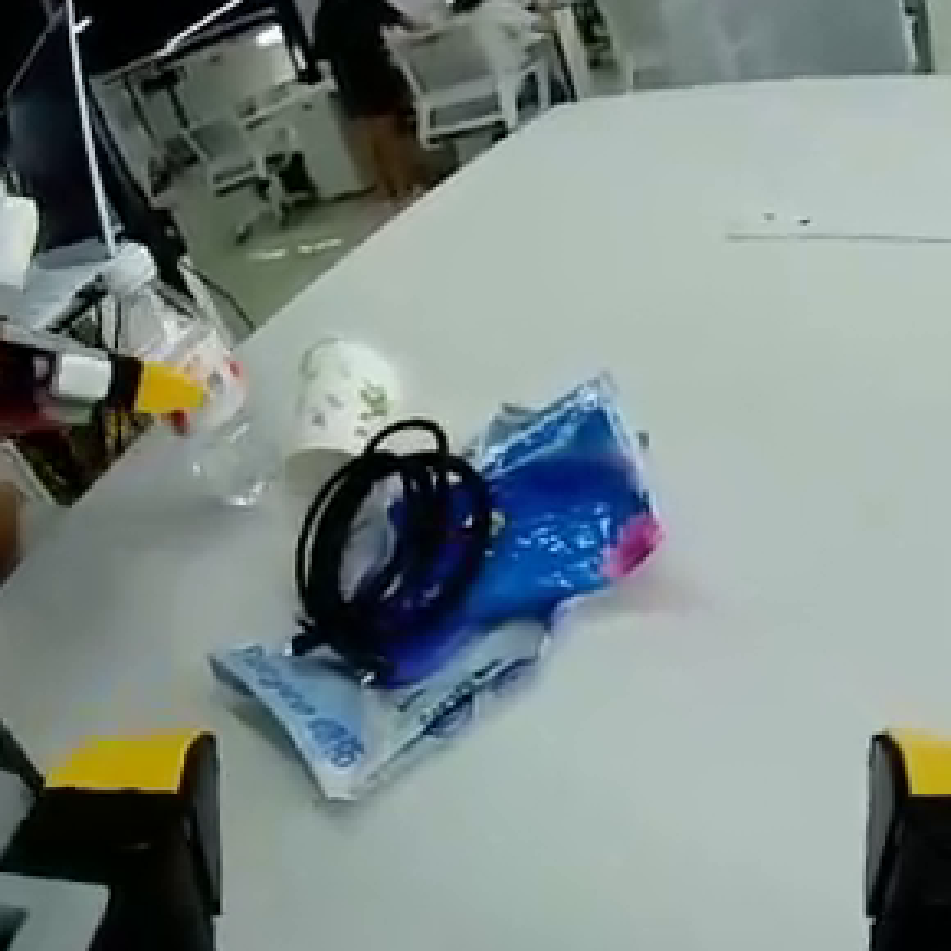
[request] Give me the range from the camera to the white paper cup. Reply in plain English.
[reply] Around 382 mm.
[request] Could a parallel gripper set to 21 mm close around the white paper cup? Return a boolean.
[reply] false
